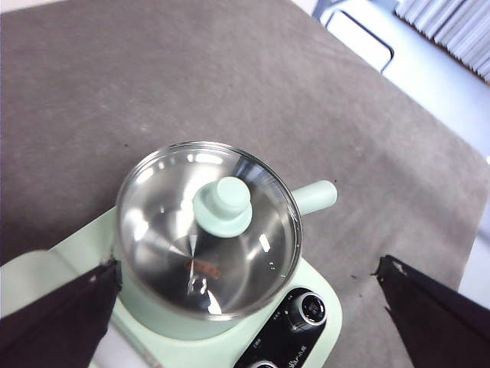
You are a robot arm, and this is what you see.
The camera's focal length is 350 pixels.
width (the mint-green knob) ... 4.3 cm
